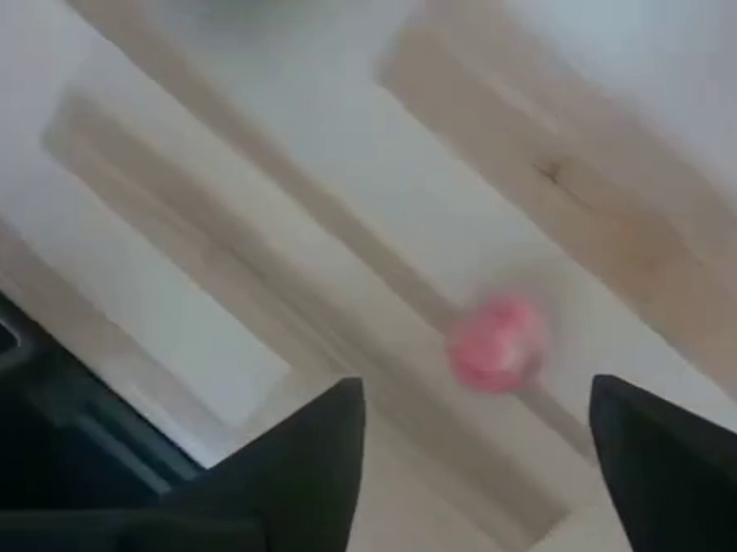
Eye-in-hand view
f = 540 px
Measured from the camera, the small pink fruit is 16.4 centimeters away.
From the image, the width of the small pink fruit is estimated at 3.2 centimeters.
